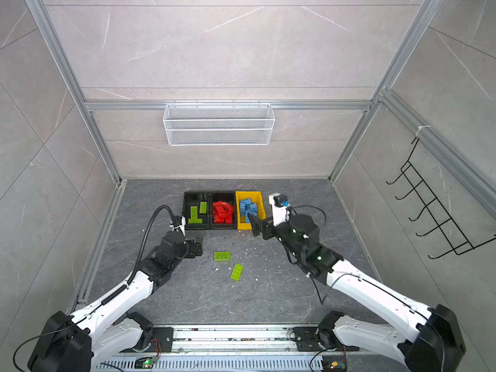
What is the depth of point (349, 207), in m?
1.15
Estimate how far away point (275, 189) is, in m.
1.19
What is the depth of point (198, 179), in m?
1.23
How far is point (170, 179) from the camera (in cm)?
123.0
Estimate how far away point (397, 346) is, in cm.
47.4
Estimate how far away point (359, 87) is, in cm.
90.3
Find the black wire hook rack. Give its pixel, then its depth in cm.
(408, 169), 78.6 cm
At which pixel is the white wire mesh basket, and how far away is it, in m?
(243, 128), 1.014 m
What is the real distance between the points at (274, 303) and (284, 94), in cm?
81.6
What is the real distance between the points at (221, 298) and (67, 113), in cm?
91.1
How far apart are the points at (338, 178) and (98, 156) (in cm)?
126.0
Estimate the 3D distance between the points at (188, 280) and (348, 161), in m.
0.98
